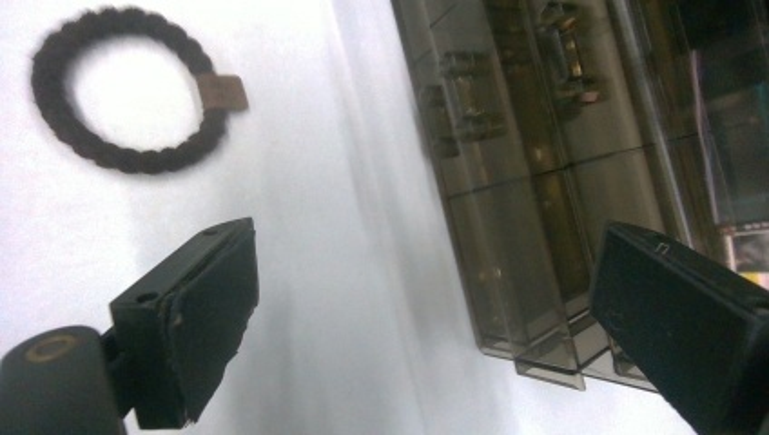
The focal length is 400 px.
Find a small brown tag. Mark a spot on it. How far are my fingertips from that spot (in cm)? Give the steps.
Where the fingertips would meet: pixel (415, 240), depth ≈ 11.2 cm
Small brown tag: pixel (222, 93), depth ≈ 15.4 cm
Forward = object depth - fingertip depth = 15.4 - 11.2 = 4.2 cm
Right of the fingertips ≈ -7.2 cm
Down from the fingertips ≈ -5.5 cm
Total distance = √(forward² + right² + down²) = √(4.2² + (-7.2)² + (-5.5)²) = 10.0 cm
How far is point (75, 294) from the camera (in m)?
0.126
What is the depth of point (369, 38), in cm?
19.7
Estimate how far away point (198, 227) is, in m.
0.147
